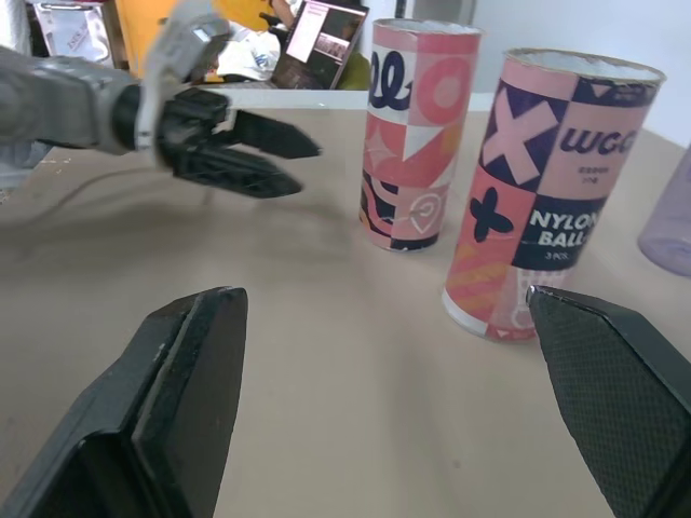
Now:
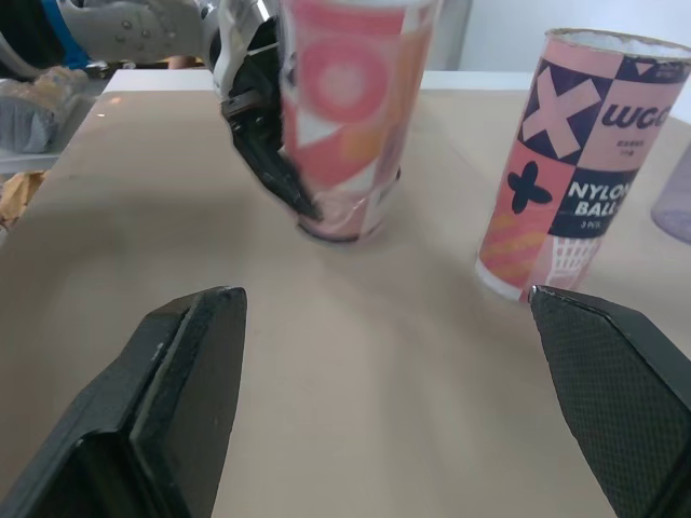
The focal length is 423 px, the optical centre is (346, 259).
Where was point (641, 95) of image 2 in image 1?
[601, 119]
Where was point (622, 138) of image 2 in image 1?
[583, 164]
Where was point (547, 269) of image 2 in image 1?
[513, 302]
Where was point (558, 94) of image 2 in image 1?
[514, 116]
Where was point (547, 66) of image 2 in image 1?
[504, 87]
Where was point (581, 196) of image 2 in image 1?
[544, 226]
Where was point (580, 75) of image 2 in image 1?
[535, 96]
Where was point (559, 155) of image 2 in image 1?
[518, 182]
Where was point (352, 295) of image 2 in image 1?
[304, 326]
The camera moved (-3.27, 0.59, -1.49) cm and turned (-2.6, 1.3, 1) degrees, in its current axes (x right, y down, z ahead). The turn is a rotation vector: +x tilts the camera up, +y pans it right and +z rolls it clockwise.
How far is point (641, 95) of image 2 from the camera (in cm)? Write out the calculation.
Match in image 1: (601, 119)
Lens distortion: small
With the camera's turn undone = (601, 119) rotated by (2.6, -1.3, -1) degrees = (589, 95)
Disparity in x = 589 - 641 = -52 px
Pixels from centre = 589 - 346 = 243 px
Depth = (focal length * move right - pixels from centre * move ahead) / disparity = (423 * (-3.27) - 243 * (-1.49)) / (-52) = (-1383.21 - (-362.07)) / (-52) = -1021.14 / (-52) = 19.6 cm
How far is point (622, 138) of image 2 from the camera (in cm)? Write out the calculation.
Match in image 1: (583, 164)
Lens distortion: small
With the camera's turn undone = (583, 164) rotated by (2.6, -1.3, -1) degrees = (571, 141)
Disparity in x = 571 - 622 = -51 px
Pixels from centre = 571 - 346 = 225 px
Depth = (focal length * move right - pixels from centre * move ahead) / disparity = (423 * (-3.27) - 225 * (-1.49)) / (-51) = (-1383.21 - (-335.25)) / (-51) = -1047.96 / (-51) = 20.5 cm
